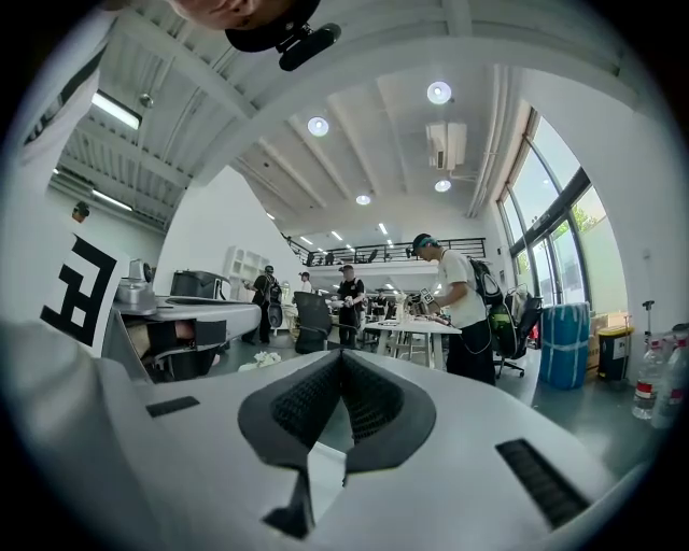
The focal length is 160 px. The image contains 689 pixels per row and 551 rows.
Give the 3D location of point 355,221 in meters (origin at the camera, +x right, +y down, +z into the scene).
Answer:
(0.444, -2.148, 6.695)

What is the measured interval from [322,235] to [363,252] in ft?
7.279

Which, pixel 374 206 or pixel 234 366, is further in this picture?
pixel 374 206

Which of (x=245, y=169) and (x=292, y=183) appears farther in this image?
(x=292, y=183)

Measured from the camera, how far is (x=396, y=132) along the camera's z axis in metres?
3.640

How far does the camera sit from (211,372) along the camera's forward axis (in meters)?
1.201

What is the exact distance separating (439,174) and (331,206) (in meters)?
4.721

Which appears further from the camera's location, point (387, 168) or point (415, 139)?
point (387, 168)

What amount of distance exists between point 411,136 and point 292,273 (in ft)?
17.930

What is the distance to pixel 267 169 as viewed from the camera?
208.50 inches

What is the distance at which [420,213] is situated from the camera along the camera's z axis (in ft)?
18.398

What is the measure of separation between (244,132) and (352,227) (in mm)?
5743

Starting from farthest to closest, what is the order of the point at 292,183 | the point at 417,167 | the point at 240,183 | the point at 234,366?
the point at 292,183 → the point at 417,167 → the point at 240,183 → the point at 234,366

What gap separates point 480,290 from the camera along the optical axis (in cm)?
100.3

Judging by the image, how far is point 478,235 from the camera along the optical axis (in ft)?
15.317

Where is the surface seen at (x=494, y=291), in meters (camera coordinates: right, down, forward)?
(1.108, 0.142, 0.955)

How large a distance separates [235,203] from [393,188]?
5553mm

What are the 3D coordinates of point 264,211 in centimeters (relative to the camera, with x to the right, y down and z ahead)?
(-214.1, -160.2, 391.2)

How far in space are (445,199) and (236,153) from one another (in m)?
6.437

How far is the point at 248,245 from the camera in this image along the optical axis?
3.409 metres

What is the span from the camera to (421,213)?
5.589 m

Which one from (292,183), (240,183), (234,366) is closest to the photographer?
(234,366)

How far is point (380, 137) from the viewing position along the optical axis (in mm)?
4038
